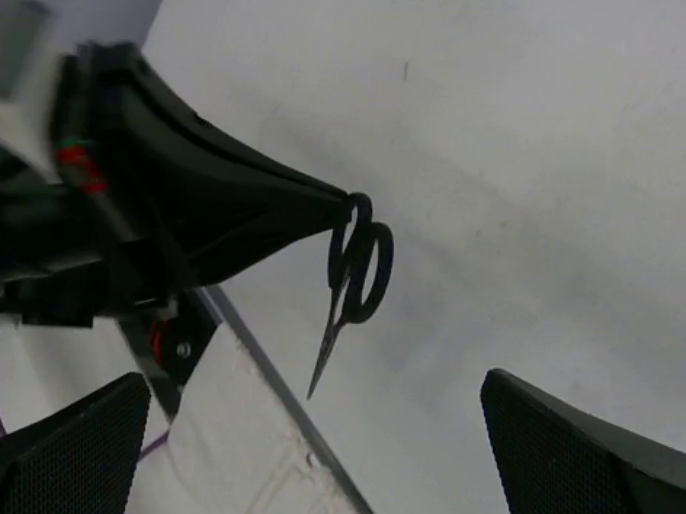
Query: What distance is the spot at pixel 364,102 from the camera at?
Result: About 40.4 centimetres.
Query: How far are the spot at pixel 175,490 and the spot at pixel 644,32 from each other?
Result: About 47.5 centimetres.
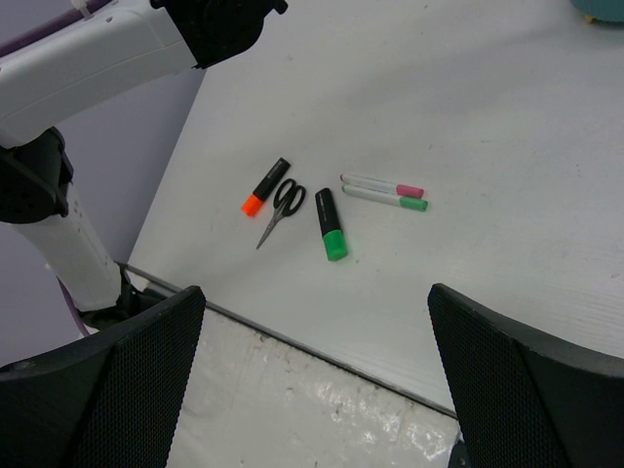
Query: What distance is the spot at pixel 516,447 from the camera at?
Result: About 8.3 centimetres.
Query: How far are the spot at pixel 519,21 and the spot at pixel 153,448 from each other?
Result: About 52.7 centimetres.
